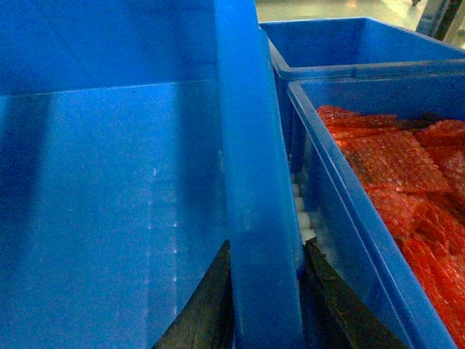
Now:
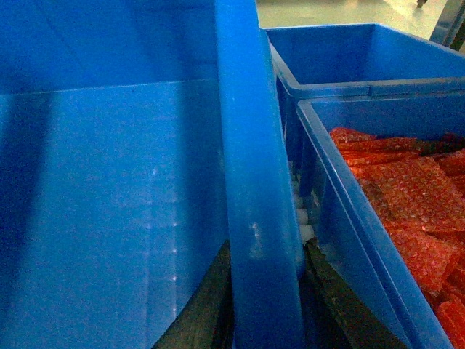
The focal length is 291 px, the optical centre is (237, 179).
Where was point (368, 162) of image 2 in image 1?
[351, 136]
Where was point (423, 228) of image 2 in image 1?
[398, 189]
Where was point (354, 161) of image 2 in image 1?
[339, 135]
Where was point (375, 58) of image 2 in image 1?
[366, 48]
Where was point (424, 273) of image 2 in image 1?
[395, 223]
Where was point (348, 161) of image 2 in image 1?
[333, 134]
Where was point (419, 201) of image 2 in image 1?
[395, 167]
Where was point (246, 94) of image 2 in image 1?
moved
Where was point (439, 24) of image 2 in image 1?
[424, 17]
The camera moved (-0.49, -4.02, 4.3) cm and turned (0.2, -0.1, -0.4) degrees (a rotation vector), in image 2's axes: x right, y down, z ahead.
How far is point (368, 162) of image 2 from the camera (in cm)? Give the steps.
In image 1: (351, 136)
Lens distortion: small
Without the rotation = (351, 136) rotated by (-0.2, 0.1, 0.4) degrees = (352, 138)
Disparity in y = 138 - 162 = -24 px
Pixels from centre = 138 - 179 = -41 px
Depth = (focal length * move down - pixels from centre * move ahead) / disparity = (291 * (-4.02) - (-41) * 4.3) / (-24) = (-1169.82 - (-176.3)) / (-24) = -993.52 / (-24) = 41.4 cm
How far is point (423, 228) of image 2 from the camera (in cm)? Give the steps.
In image 1: (398, 189)
Lens distortion: small
Without the rotation = (398, 189) rotated by (-0.2, 0.1, 0.4) degrees = (399, 191)
Disparity in y = 191 - 228 = -37 px
Pixels from centre = 191 - 179 = 12 px
Depth = (focal length * move down - pixels from centre * move ahead) / disparity = (291 * (-4.02) - 12 * 4.3) / (-37) = (-1169.82 - 51.6) / (-37) = -1221.42 / (-37) = 33.0 cm
